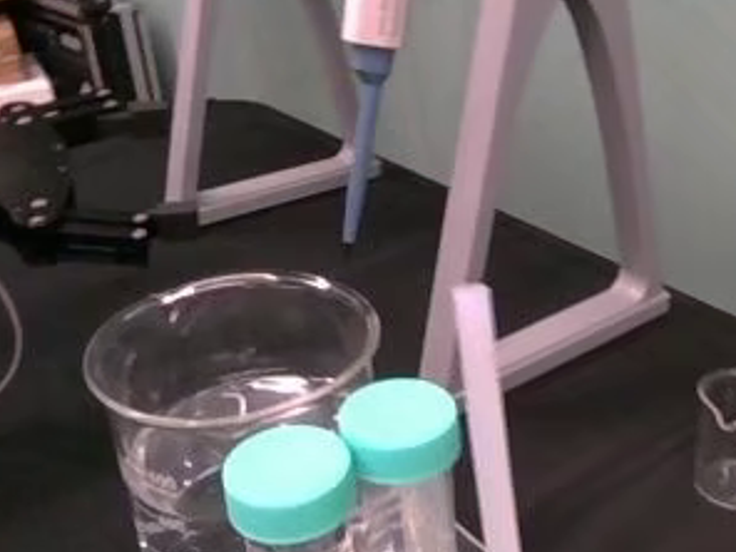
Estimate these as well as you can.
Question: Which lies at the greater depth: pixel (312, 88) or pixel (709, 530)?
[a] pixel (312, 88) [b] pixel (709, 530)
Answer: a

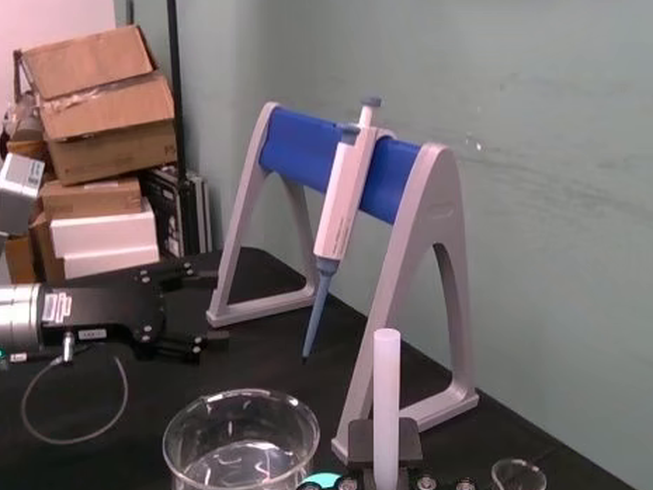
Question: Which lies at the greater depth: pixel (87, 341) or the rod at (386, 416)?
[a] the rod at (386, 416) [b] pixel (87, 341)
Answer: b

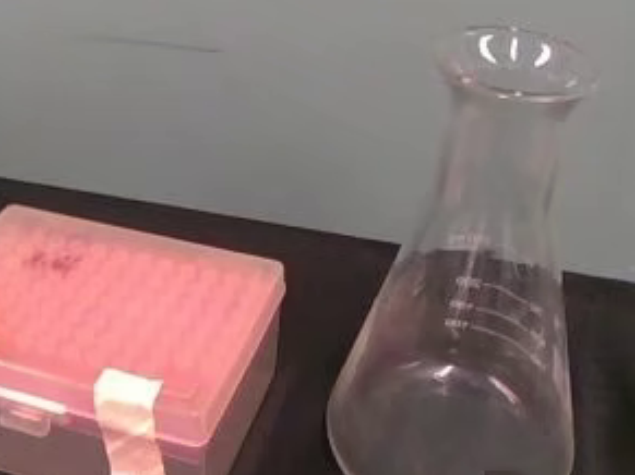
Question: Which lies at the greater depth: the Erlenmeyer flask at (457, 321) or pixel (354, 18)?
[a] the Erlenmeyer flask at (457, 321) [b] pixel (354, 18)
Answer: b

